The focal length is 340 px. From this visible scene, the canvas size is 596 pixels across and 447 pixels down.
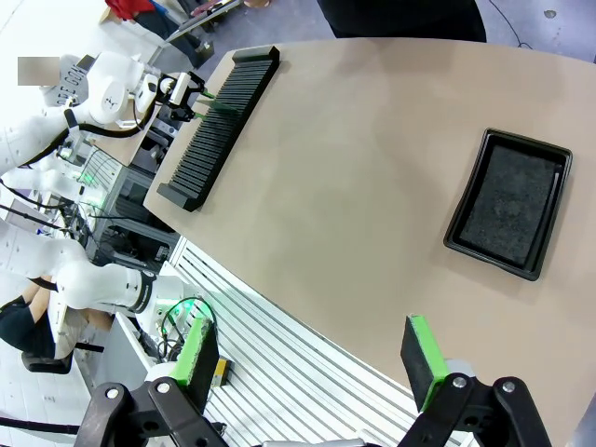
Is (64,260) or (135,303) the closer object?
(64,260)

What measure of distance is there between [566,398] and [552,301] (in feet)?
0.424

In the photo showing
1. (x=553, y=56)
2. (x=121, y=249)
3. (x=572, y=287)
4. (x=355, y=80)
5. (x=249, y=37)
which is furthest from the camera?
(x=249, y=37)

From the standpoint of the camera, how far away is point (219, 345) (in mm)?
838

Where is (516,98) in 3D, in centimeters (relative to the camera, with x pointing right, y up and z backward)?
(35.1, 21.2, -43.2)

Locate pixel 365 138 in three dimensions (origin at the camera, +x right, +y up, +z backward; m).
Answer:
(0.120, 0.166, -0.584)

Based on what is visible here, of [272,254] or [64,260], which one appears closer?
[272,254]

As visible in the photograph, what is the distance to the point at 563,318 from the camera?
1.037 feet

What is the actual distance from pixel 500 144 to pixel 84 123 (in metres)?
0.924

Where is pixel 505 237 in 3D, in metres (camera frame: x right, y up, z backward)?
(0.273, -0.010, -0.386)

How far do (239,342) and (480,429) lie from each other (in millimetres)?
780

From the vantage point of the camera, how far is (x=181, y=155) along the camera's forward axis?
3.104 ft

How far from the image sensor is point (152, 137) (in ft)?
6.542

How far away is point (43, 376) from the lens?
2.459m

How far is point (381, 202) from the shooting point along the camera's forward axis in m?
0.528

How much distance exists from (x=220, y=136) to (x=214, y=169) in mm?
94

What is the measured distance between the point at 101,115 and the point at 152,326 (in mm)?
618

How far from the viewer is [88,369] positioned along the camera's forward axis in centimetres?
302.4

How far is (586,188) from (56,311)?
2.472m

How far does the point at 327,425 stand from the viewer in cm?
60.1

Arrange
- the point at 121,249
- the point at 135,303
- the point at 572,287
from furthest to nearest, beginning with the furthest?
the point at 121,249 > the point at 135,303 > the point at 572,287

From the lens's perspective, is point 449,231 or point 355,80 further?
point 355,80

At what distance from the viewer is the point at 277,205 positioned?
2.165 feet
